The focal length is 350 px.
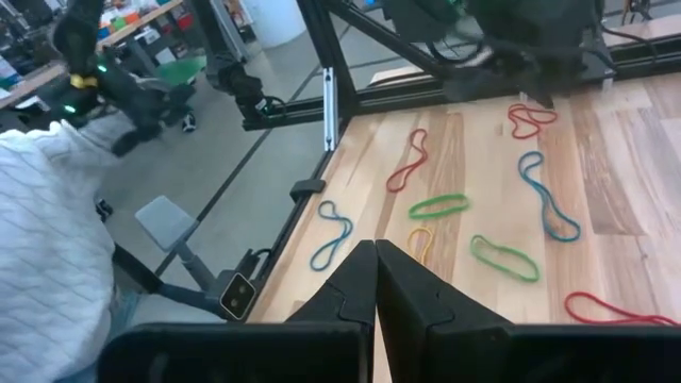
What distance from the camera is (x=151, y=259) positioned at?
6.853 ft

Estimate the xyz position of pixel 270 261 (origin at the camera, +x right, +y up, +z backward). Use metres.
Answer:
(-0.098, -0.094, -0.479)

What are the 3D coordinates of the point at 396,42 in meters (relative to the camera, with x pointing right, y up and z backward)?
(0.091, 0.250, -0.569)

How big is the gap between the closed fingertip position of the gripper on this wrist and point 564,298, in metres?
0.289

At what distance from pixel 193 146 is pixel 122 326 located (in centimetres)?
263.2

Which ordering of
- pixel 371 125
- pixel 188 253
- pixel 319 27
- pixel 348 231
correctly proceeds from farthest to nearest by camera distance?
pixel 188 253 → pixel 371 125 → pixel 319 27 → pixel 348 231

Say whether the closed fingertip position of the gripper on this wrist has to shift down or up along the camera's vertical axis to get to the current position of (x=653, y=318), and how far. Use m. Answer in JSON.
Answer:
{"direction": "down", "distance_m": 0.083}

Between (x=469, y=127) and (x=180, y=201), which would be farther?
(x=180, y=201)

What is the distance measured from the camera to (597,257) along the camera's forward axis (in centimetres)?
32.8

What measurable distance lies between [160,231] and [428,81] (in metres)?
0.658

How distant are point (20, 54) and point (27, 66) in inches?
3.25

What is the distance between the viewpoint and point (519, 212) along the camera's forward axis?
39.5cm

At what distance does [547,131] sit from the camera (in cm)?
47.3

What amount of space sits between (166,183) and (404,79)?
257.8cm

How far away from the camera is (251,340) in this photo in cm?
3.5

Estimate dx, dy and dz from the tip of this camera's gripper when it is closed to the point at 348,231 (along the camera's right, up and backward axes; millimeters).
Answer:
(-1, -33, -360)

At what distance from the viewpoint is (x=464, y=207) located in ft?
1.405

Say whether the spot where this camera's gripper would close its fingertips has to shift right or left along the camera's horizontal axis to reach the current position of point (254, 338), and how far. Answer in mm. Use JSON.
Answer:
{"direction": "left", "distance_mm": 19}

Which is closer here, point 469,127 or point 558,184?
point 558,184

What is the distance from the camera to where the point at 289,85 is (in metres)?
3.252

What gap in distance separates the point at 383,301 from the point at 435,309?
0.086 ft

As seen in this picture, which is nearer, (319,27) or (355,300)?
(355,300)

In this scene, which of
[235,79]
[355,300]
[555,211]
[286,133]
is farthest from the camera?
[286,133]

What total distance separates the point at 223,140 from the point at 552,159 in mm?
2853

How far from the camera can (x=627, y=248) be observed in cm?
32.4

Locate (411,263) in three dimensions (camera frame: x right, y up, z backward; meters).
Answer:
(0.018, -0.018, -0.087)

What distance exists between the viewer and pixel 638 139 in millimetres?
410
